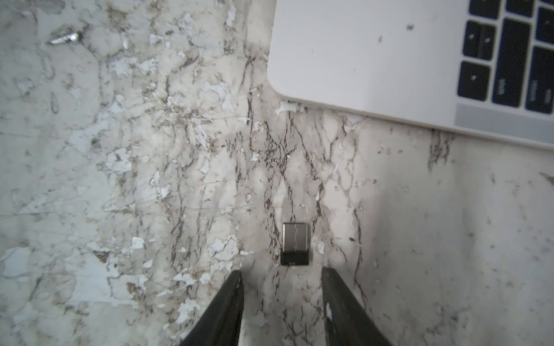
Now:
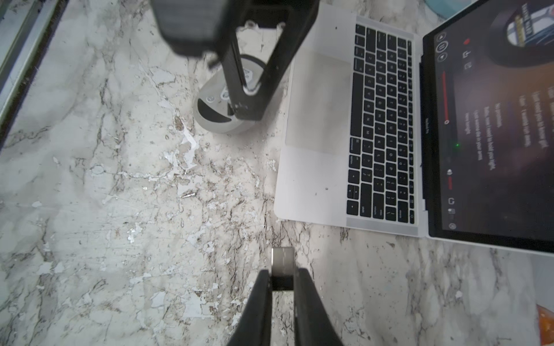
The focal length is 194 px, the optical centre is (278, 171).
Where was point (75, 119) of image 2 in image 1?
out of view
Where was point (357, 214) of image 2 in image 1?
[486, 97]
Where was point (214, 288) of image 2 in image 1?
[136, 248]
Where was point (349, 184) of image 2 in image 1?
[470, 20]
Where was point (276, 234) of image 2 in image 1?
[275, 140]
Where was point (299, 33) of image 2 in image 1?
moved
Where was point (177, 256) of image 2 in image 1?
[50, 177]
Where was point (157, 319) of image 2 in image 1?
[19, 301]
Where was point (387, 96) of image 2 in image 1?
out of view
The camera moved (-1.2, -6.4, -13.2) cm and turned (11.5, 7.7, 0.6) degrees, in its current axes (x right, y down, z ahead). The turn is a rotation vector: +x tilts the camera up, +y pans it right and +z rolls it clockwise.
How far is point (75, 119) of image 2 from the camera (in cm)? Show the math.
In image 1: out of view, so can't triangulate
Depth ≈ 21.0 cm
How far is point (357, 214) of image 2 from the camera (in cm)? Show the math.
In image 1: (486, 97)
Lens distortion: small
With the camera's turn undone = (486, 97) rotated by (-11.5, -7.7, -0.6) degrees = (428, 143)
Shift in x = 428 − 357 = 71 px
Pixels from centre = 428 − 278 = 150 px
Depth = (focal length × move right − pixels from centre × move ahead) ÷ shift = (194 × (-1.2) − 150 × (-13.2)) ÷ 71 = (-232.8 − (-1980)) ÷ 71 = 1747.2 ÷ 71 = 24.6 cm
